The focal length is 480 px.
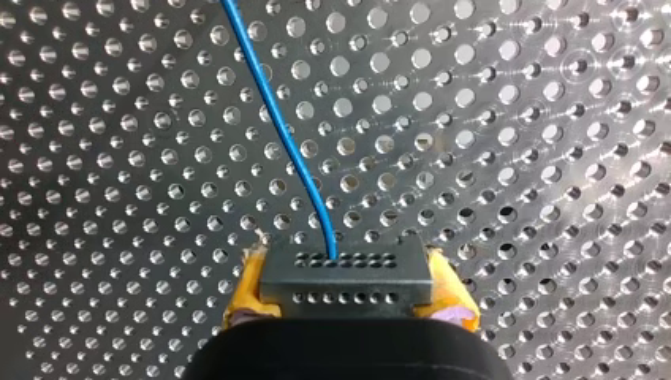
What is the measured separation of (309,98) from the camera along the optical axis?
24.4 centimetres

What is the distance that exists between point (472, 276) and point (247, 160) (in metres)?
0.137

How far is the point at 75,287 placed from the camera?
0.307 m

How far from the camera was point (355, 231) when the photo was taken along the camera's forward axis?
262 millimetres

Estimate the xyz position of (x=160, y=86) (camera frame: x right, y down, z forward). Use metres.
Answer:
(-0.095, -0.063, 0.258)

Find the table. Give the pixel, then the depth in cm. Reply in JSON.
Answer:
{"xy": [513, 119], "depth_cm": 23.1}

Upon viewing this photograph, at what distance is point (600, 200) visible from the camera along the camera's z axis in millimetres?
235

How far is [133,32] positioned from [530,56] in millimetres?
199

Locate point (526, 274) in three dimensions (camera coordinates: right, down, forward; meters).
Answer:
(0.100, 0.038, 0.253)

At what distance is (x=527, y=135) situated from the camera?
9.14 inches

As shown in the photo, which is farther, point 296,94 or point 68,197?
point 68,197

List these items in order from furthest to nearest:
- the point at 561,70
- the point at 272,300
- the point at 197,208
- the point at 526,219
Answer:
the point at 197,208
the point at 526,219
the point at 561,70
the point at 272,300

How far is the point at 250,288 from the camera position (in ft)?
0.396

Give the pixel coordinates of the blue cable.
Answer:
[277,111]

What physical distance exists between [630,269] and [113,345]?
310 mm

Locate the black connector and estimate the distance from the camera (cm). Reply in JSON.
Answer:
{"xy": [345, 269], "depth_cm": 11.9}

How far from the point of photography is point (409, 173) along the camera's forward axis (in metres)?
0.247

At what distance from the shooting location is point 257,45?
24.0cm

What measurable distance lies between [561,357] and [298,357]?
0.772 feet

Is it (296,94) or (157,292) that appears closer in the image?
(296,94)
